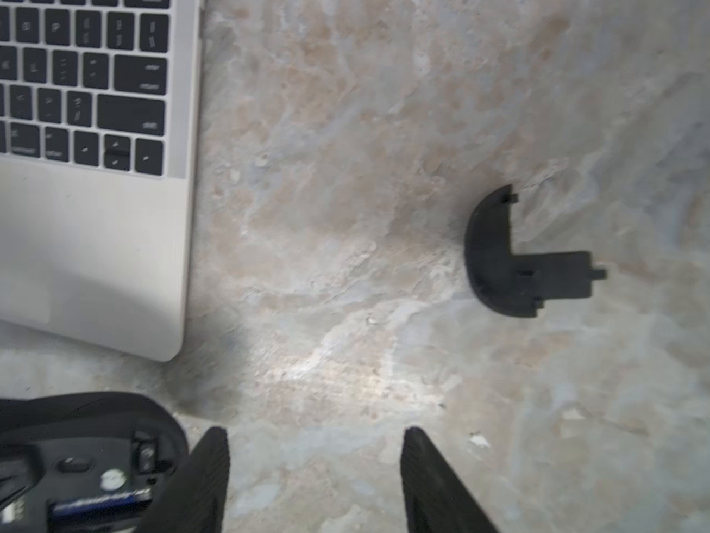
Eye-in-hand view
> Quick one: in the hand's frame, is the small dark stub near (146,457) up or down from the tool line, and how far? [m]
down 0.065 m
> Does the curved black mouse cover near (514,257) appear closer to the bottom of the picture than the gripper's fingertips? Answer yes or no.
no
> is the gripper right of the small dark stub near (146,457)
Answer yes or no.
yes
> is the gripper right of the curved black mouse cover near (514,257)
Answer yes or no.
no
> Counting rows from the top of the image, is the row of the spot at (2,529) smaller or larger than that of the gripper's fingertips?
larger
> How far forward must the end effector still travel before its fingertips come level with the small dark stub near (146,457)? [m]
0.042 m
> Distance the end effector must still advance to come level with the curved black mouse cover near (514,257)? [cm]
8.5 cm
